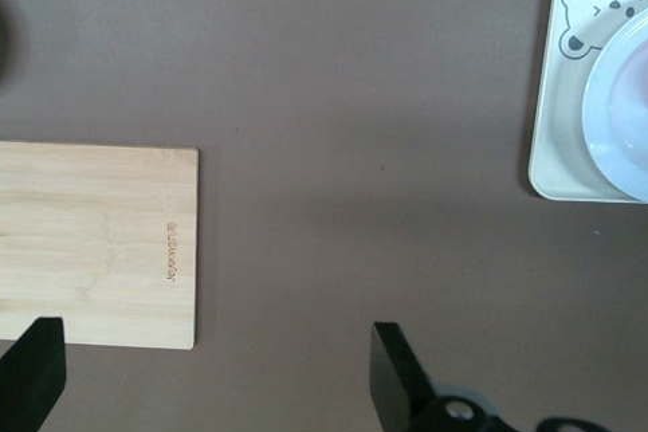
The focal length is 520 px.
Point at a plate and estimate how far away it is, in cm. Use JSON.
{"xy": [627, 114], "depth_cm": 56.6}
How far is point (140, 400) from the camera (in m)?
0.636
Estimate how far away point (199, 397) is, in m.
0.635
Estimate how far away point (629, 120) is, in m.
0.567
